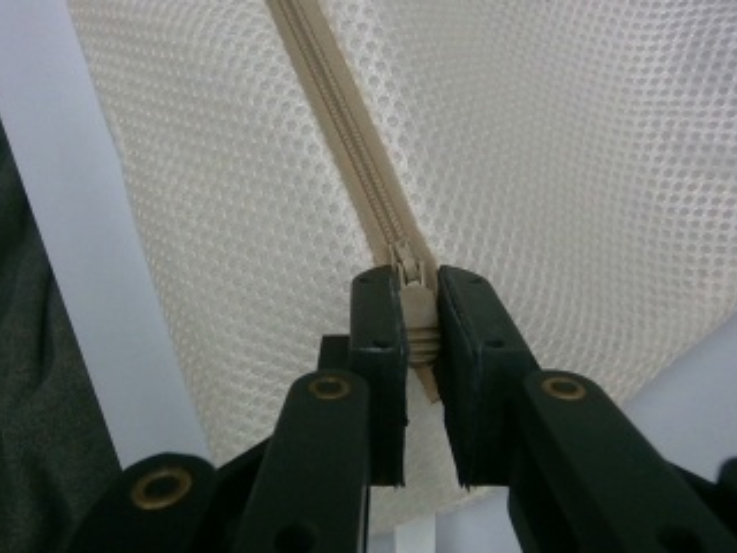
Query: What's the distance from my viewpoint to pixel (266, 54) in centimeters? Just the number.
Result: 13.5
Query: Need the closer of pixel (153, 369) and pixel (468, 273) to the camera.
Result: pixel (468, 273)
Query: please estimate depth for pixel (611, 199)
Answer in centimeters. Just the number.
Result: 15.4
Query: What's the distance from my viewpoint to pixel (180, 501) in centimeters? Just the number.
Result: 5.3
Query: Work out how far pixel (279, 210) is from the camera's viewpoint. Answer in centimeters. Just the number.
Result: 12.8
